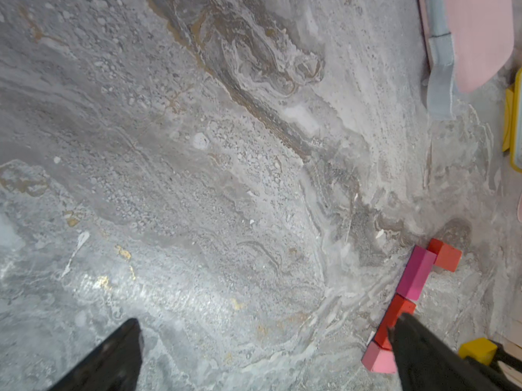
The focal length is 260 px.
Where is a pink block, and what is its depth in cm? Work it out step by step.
Pixel: (420, 262)
Edge pixels: (405, 297), (426, 249)
Span in pixels = √((426 - 405)² + (297 - 249)²) = 52 px
Actual span ≈ 5.9 cm
Depth = focal length × actual span / span in pixels = 260 × 5.9 / 52 = 29.5 cm
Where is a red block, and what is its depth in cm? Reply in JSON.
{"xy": [449, 254], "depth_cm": 33.7}
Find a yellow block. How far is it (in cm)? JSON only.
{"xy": [480, 349], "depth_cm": 25.0}
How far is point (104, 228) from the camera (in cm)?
15.4
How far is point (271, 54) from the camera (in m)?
0.180
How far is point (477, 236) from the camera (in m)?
0.400
